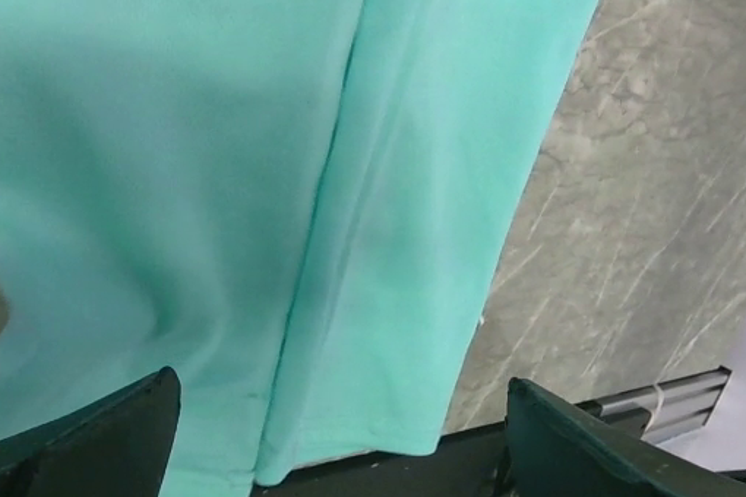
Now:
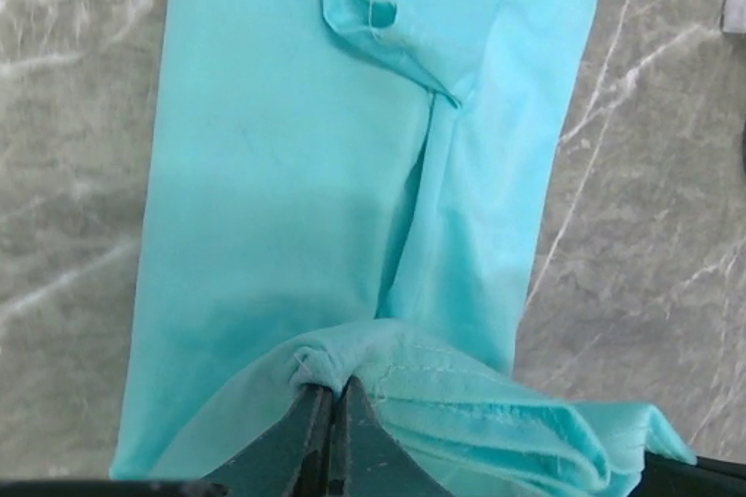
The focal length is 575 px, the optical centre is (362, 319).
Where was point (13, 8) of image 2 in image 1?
out of view
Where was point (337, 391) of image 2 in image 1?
on the gripper
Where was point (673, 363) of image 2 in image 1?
out of view
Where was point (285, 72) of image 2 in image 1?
out of view
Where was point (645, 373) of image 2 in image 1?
[721, 76]
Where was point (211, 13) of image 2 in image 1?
out of view
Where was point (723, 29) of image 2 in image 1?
out of view
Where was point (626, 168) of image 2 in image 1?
out of view
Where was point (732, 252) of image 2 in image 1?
out of view
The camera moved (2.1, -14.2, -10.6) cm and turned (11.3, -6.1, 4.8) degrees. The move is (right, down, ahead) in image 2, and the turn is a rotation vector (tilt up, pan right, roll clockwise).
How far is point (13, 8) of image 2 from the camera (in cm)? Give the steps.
In image 1: out of view, so can't triangulate
Estimated depth ≈ 18.9 cm
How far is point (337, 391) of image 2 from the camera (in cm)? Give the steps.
In image 1: it moves with the camera, so can't triangulate
Estimated depth ≈ 13.0 cm
